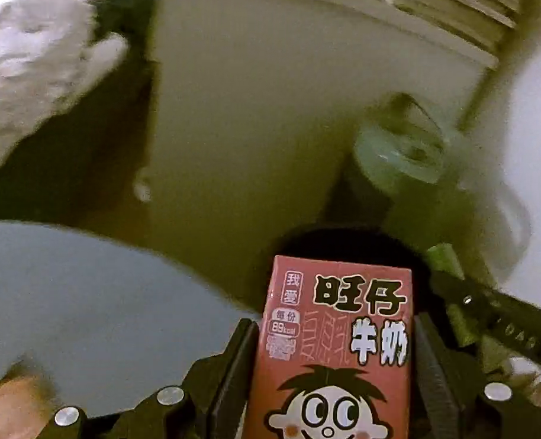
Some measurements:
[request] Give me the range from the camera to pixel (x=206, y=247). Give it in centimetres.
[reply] 81.5 cm
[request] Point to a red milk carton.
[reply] (x=331, y=391)
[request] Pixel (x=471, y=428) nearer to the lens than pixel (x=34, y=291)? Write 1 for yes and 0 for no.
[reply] 1
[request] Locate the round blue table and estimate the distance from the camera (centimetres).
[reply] (x=47, y=302), 22.1 cm
